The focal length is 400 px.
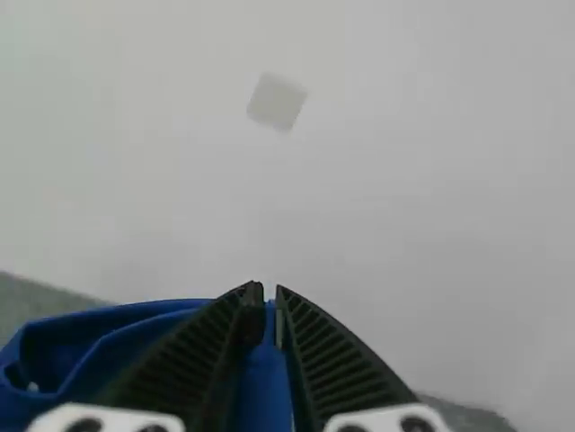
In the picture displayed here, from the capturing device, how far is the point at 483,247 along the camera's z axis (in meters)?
0.56

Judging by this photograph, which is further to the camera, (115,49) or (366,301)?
(366,301)

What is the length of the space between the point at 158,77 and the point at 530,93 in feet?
1.41

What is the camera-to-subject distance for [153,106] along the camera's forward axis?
0.48 m

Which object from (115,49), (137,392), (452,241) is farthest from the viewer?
(452,241)

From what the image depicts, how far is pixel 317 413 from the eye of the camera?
0.262 ft

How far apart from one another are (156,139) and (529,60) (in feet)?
1.44

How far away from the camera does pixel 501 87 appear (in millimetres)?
468

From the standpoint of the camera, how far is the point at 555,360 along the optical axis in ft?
2.10

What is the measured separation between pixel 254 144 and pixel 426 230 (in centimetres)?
25.5

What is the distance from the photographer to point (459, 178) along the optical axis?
51.4 centimetres

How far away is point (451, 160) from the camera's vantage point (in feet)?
1.66

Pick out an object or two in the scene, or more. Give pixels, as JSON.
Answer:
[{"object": "blue shirt", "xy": [109, 342]}]

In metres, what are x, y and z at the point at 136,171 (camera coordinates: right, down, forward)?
(-0.200, -0.056, 0.509)

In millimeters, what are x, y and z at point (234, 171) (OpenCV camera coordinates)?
(-78, -57, 510)

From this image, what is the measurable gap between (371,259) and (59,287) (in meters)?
0.43

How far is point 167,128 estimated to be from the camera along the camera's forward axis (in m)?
0.49
